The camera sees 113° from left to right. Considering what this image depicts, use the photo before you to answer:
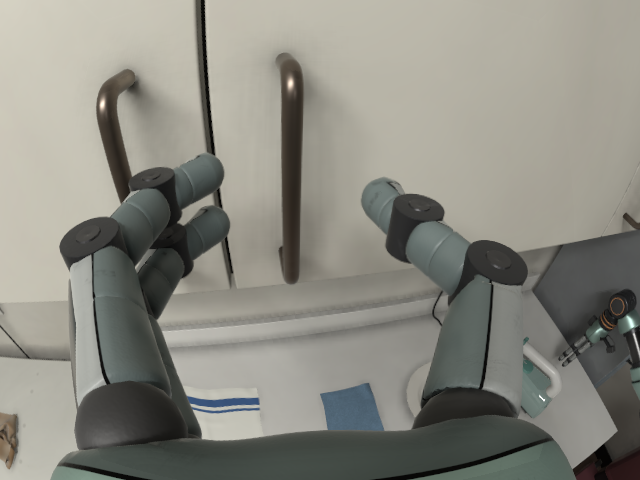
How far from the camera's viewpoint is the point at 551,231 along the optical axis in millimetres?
295

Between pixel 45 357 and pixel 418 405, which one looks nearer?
pixel 418 405

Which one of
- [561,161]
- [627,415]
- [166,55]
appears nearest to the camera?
[166,55]

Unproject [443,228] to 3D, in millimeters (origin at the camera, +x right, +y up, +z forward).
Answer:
(39, 4, 96)

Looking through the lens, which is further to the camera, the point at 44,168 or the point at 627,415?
the point at 627,415

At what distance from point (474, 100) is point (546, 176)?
12.3 cm

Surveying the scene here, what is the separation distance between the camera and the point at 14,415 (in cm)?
53.8

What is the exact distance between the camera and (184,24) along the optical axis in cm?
12.4

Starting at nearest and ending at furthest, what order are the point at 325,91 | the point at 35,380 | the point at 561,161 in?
the point at 325,91
the point at 561,161
the point at 35,380

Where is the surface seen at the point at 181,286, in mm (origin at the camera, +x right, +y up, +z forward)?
(-108, -36, 235)

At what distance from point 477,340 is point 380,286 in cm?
78.5

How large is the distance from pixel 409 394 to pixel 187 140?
0.773 metres

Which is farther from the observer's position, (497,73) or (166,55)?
(497,73)

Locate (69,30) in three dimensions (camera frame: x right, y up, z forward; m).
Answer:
(-0.128, 0.107, 0.105)

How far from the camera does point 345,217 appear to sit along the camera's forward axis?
224 millimetres

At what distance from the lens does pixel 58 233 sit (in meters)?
0.178

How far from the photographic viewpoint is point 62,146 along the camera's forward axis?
0.144 m

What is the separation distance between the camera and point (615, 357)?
26.46 inches

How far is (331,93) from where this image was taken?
165mm

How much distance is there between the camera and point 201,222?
0.117 m

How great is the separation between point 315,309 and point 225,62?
29.34 inches

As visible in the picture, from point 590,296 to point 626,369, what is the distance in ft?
3.109

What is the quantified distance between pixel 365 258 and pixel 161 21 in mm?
215
